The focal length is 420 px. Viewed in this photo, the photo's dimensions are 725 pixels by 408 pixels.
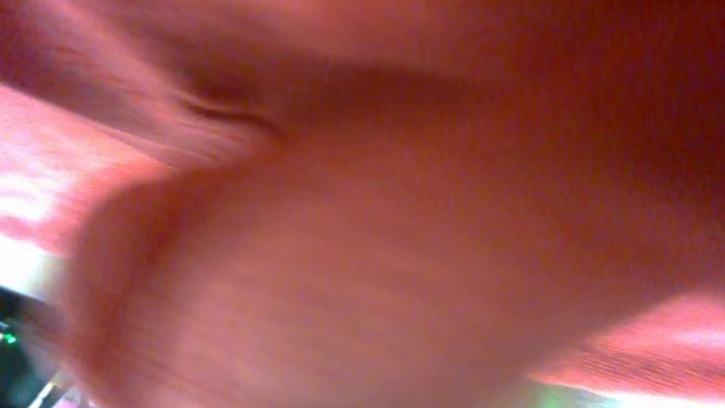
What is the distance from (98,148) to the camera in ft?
0.317

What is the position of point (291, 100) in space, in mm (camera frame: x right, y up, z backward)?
(-11, 16, -63)

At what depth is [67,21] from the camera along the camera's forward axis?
0.064 metres

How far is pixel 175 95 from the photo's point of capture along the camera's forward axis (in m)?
0.071

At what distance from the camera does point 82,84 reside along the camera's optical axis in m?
0.078

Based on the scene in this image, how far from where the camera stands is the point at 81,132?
9.4cm

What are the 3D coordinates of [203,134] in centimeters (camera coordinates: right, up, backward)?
(-2.9, 1.3, -7.6)

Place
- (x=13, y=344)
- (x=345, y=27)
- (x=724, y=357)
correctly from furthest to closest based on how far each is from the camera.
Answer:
1. (x=13, y=344)
2. (x=724, y=357)
3. (x=345, y=27)

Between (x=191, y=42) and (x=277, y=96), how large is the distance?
14 mm

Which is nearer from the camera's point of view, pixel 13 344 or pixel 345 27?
pixel 345 27

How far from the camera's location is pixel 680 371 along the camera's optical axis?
78mm

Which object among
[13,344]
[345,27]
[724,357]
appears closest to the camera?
[345,27]

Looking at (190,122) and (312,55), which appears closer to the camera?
(312,55)

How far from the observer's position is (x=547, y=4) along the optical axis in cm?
3.9

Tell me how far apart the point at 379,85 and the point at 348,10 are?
11mm

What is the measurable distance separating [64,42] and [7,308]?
505mm

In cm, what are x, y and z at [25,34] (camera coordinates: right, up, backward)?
(-5.7, 2.9, -7.0)

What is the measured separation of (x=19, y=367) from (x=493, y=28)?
55.2 centimetres

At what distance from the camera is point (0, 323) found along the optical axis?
17.12 inches

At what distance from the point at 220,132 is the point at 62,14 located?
28 mm

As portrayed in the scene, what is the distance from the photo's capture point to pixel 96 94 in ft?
0.261

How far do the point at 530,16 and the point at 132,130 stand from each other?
7.8 centimetres
